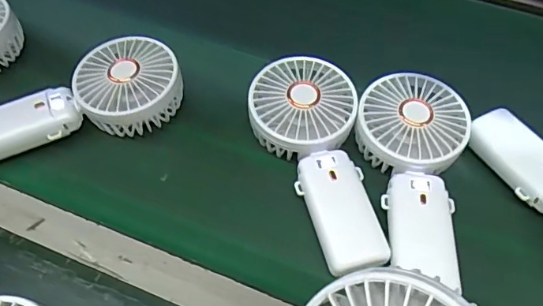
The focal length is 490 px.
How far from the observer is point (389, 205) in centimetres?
36.5

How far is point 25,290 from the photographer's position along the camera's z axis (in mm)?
331

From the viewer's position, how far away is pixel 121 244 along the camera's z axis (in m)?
0.36

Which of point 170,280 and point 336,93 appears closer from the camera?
point 170,280

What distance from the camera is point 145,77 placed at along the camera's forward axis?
0.41 meters

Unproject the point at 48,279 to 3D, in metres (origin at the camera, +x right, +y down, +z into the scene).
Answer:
(-0.152, 0.086, 0.332)

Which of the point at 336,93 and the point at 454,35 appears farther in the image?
the point at 454,35

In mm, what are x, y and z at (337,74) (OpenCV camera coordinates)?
(56, -66, 414)

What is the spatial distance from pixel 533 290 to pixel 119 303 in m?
0.29

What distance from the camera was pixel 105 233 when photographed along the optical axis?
1.200 ft

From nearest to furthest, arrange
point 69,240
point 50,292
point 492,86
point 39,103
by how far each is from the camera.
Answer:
point 50,292 < point 69,240 < point 39,103 < point 492,86

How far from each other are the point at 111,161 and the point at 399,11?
1.256ft

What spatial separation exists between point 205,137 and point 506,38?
37.7 centimetres

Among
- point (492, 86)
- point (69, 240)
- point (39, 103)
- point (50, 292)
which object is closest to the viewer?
point (50, 292)

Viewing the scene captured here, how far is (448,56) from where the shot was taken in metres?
0.60

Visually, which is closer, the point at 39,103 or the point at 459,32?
the point at 39,103

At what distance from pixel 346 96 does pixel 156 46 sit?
17.1 cm

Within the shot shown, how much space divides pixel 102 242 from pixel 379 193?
211 millimetres

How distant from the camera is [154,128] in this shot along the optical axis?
426 millimetres

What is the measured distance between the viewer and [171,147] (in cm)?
42.0

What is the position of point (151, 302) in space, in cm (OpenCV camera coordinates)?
(-8.1, 10.1, 32.9)

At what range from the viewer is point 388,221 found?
0.36 m

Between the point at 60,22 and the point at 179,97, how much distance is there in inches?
7.20
